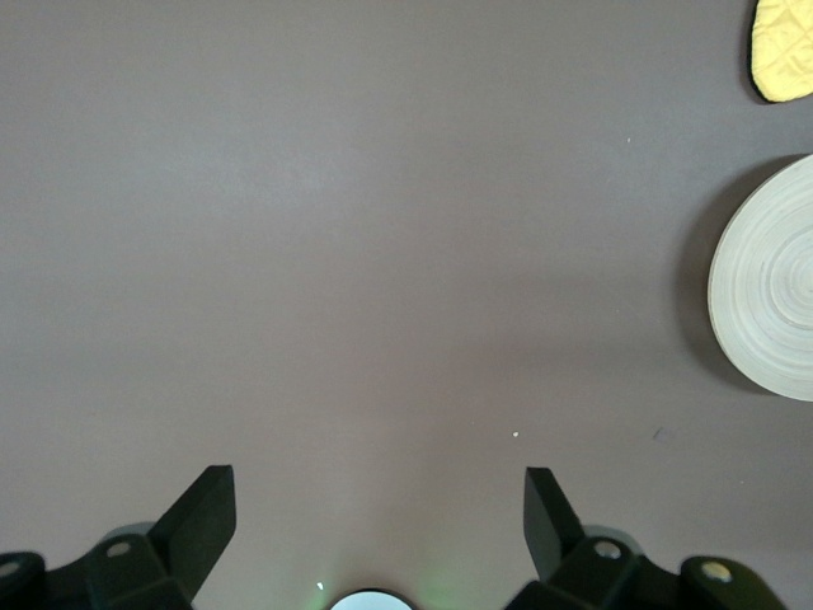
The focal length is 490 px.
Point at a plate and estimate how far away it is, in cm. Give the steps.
Position in the image: (767, 299)
Edge pixels: (759, 187), (759, 384)
Size in pixels = 384 − 187 = 197 px
True size ≈ 24.2 cm
Distance from the camera = focal length × true size / size in pixels = 490 × 24.2 / 197 = 60.2 cm
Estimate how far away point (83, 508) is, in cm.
69.5
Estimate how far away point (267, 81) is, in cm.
58.1
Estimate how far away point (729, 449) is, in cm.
65.3
